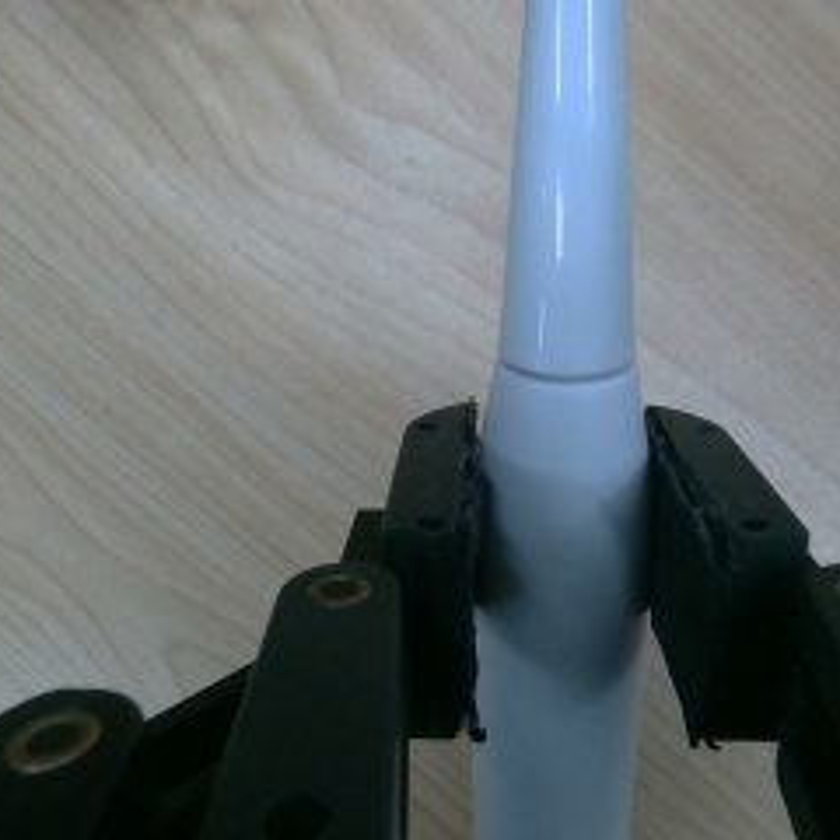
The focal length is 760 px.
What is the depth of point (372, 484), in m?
0.17
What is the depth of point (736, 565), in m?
0.07
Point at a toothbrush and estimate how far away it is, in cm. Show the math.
Position in the image: (561, 425)
Opposite edges: (487, 417), (641, 423)
Apparent size = sqrt((641 - 487)^2 + (423 - 417)^2) = 154 px
Real size ≈ 1.7 cm
Depth = focal length * real size / apparent size = 760 * 1.7 / 154 = 8.4 cm
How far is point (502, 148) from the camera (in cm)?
16.7
